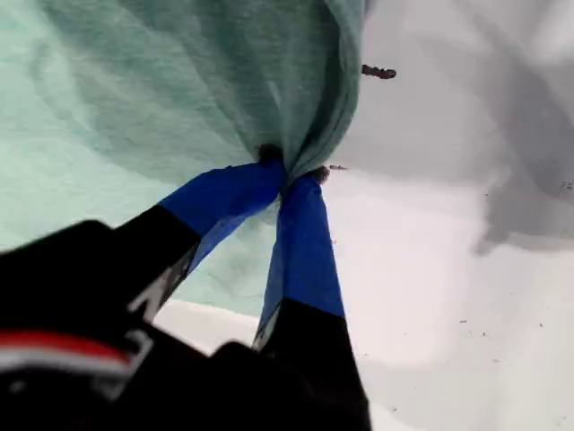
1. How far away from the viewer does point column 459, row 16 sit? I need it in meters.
0.128m
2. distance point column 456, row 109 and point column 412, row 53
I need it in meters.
0.024m
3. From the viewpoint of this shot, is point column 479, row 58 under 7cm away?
no
